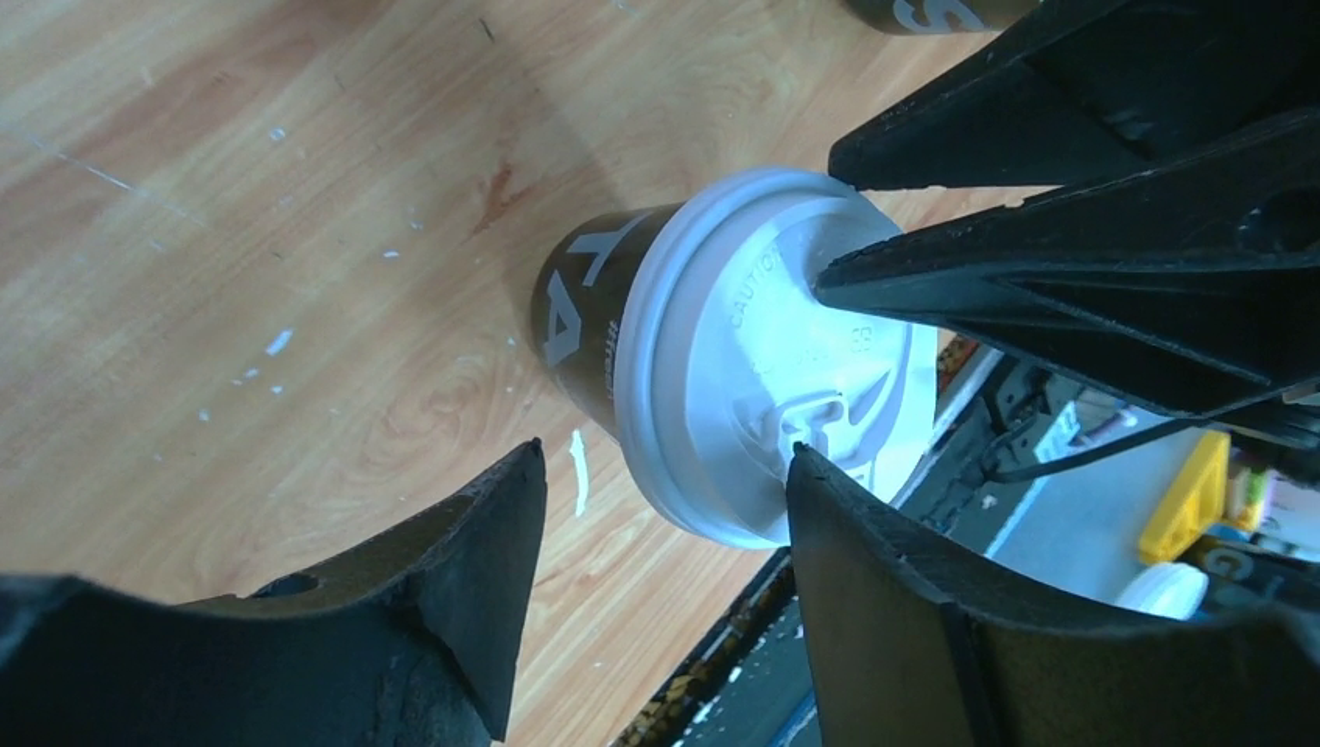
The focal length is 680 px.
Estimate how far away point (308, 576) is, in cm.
7.8
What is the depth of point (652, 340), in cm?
13.5
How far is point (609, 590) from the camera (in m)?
0.27
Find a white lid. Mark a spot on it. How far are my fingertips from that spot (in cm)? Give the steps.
Where the fingertips would meet: at (665, 458), depth ≈ 14.9 cm
White lid: at (1166, 590), depth ≈ 55.2 cm
Ahead = object depth - fingertip depth = 55.2 - 14.9 = 40.3 cm
Right of the fingertips ≈ 41.1 cm
Down from the fingertips ≈ 15.7 cm
Straight-line distance = √(ahead² + right² + down²) = √(40.3² + 41.1² + 15.7²) = 59.7 cm
